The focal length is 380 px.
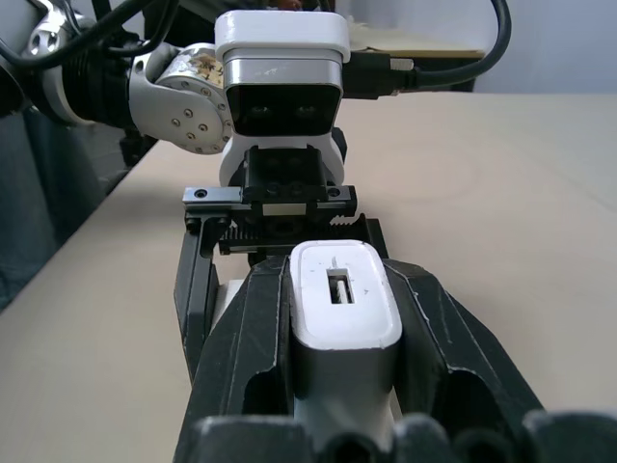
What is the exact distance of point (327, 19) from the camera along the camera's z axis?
11.9cm

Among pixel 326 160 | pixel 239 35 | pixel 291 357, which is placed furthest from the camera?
pixel 326 160

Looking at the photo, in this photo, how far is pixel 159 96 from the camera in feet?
0.73

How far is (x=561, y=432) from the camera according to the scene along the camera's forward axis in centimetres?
4.8

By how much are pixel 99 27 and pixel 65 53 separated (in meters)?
0.03

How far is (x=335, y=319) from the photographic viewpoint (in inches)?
2.85

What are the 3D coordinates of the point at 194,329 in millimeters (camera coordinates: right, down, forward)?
(-35, 32, 124)

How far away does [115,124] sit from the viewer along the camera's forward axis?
0.791 ft

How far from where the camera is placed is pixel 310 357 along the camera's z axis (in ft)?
0.23

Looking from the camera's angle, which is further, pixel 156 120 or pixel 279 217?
pixel 156 120

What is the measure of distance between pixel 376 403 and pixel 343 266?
29 millimetres

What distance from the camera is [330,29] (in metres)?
0.12

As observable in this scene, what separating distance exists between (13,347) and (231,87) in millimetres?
148

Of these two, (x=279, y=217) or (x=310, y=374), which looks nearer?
(x=310, y=374)

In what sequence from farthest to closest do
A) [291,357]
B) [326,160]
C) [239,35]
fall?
[326,160]
[239,35]
[291,357]

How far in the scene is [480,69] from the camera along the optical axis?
5.54 inches

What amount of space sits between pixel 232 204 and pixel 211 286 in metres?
0.03

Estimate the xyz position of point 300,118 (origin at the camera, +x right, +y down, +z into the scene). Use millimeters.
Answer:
(-1, -43, 144)

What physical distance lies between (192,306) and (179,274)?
0.056 feet

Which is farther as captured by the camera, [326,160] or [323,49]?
[326,160]

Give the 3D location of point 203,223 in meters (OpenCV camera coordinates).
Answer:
(-0.038, -0.003, 0.147)

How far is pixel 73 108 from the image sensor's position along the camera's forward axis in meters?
0.23
